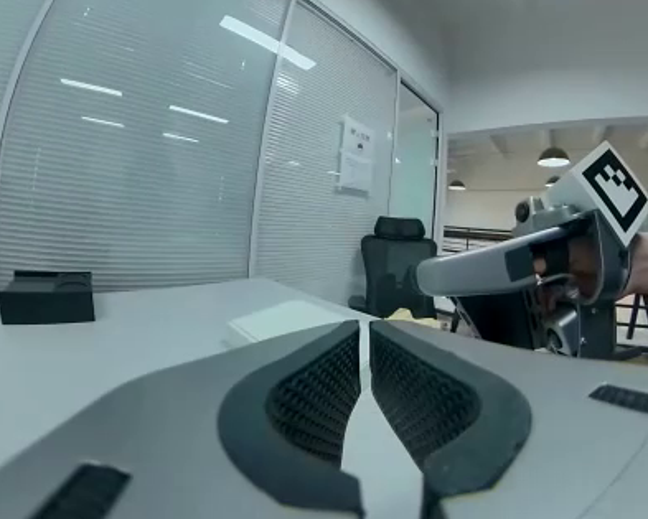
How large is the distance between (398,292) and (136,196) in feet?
4.723

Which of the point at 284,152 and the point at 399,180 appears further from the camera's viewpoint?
the point at 399,180

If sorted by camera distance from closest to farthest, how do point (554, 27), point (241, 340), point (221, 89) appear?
point (241, 340) → point (221, 89) → point (554, 27)

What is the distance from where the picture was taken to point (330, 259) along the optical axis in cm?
153.3

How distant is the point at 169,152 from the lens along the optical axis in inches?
33.66

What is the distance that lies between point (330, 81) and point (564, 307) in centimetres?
156.6

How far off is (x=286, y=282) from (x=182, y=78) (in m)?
1.078

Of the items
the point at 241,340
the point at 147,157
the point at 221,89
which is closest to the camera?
the point at 241,340

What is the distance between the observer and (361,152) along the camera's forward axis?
1.526 meters

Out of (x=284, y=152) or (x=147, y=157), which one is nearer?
(x=147, y=157)

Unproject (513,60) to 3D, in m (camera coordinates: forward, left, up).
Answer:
(1.591, -1.970, 2.013)

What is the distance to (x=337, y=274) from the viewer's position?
159.9cm

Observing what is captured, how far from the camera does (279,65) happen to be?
1.015 meters

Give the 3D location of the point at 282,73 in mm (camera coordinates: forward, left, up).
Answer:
(1047, 242, 935)

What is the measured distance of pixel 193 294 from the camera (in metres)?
0.870

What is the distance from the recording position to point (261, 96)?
3.340 feet

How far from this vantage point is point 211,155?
0.966 m

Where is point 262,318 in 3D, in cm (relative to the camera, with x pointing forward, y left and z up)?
(60.5, 14.5, -14.3)

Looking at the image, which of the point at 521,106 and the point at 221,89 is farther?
the point at 521,106

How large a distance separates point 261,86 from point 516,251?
1.272m

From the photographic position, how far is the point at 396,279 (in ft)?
5.099

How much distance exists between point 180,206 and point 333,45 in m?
1.298

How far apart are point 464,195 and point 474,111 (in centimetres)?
250.9
